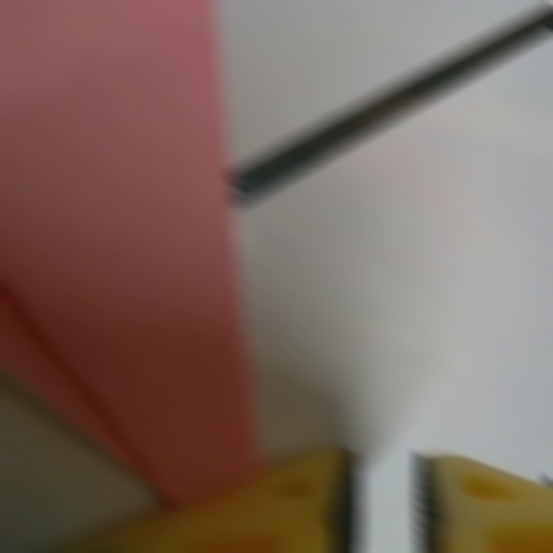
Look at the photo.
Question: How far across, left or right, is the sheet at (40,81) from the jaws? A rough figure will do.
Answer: Left 3 centimeters.

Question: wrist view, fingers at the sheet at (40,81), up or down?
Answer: Up.

